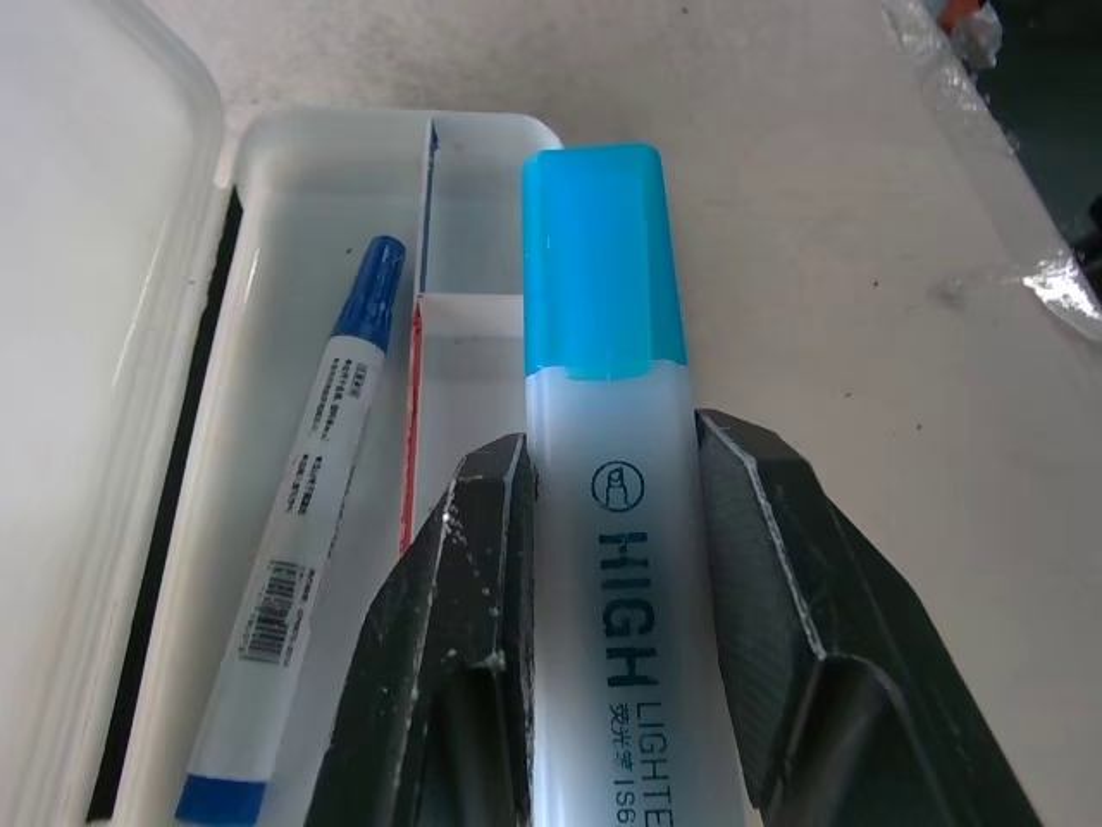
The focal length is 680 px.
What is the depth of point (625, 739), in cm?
8.2
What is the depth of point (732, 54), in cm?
22.7
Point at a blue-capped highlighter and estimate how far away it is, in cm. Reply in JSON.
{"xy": [632, 722], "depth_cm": 8.3}
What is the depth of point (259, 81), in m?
0.202
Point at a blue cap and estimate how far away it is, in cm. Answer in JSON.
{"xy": [603, 309], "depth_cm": 9.9}
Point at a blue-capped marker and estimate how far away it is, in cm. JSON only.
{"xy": [235, 750], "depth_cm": 11.6}
